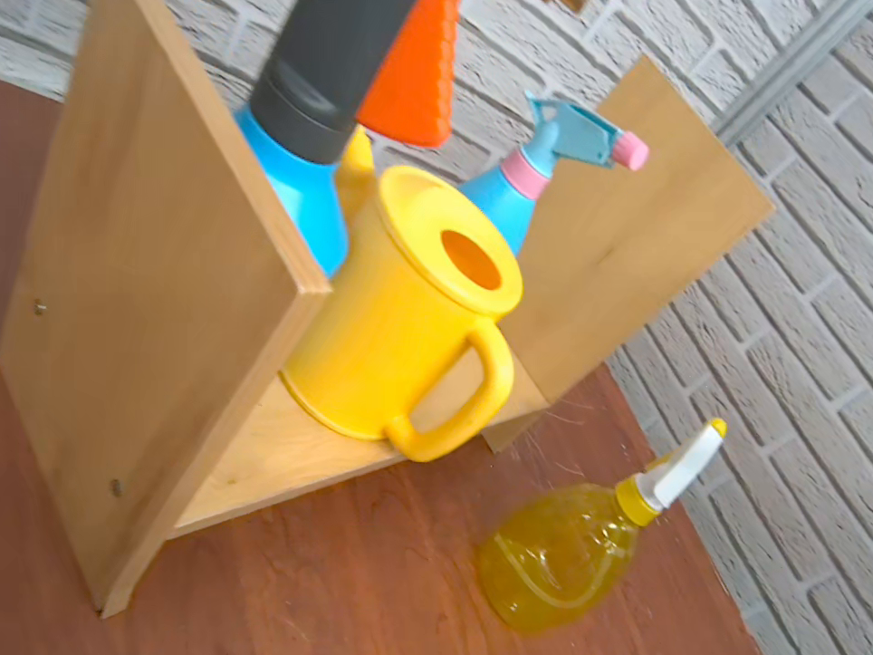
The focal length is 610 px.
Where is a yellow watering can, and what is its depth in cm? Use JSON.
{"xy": [425, 284], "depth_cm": 29.2}
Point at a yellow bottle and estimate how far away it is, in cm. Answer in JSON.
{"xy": [551, 563], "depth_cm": 43.8}
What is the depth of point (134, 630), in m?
0.299
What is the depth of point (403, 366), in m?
0.326
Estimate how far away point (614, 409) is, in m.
0.782
